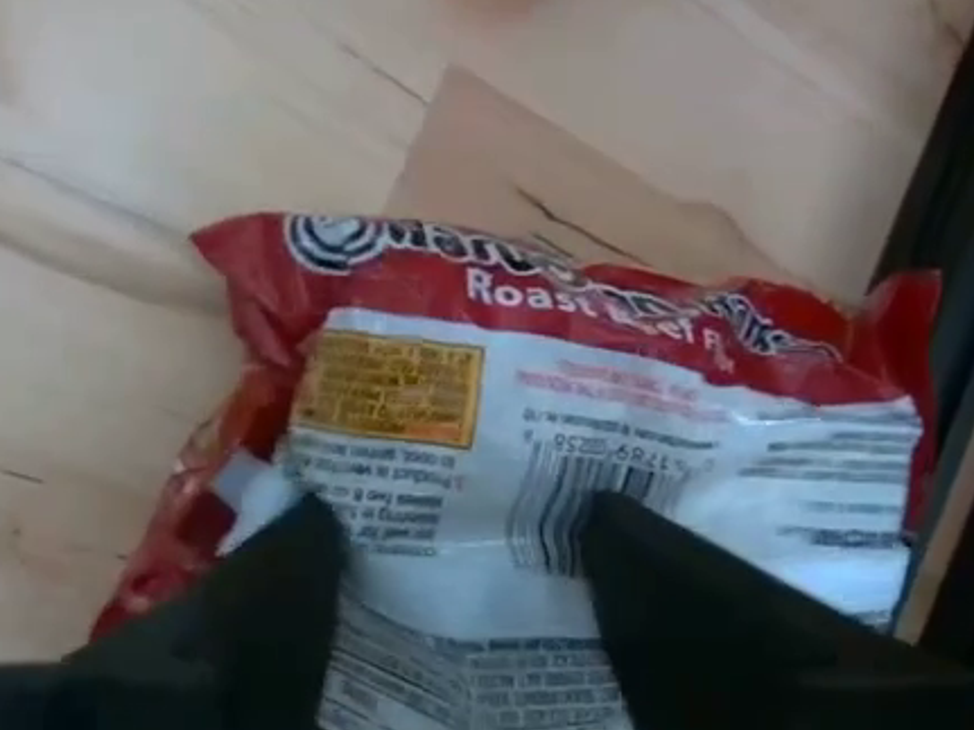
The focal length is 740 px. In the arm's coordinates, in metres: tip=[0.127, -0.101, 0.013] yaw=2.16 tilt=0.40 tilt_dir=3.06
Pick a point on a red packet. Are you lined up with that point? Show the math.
Red packet: at (568, 484)
Where the gripper would land: (468, 526)
Error right in the image ≈ 0.009 m
Error up in the image ≈ 0.008 m
Image right, in the arm's axes = (cos(yaw), sin(yaw)) = (cos(2.16), sin(2.16)) = (-0.556, 0.831)
Image up, in the arm's axes = (-sin(yaw), cos(yaw)) = (-0.831, -0.556)
Move = error right × image right + error up × image up = 0.009 × (-0.556, 0.831) + 0.008 × (-0.831, -0.556) = (-0.012, 0.003) m
Target = tip + move = (0.127, -0.101) + (-0.012, 0.003) = (0.115, -0.098) m
Distance to move = √((-0.012)² + 0.003²) = 0.012 m
Lined up (within 0.02 m)? 0.012 < 0.02, so yes
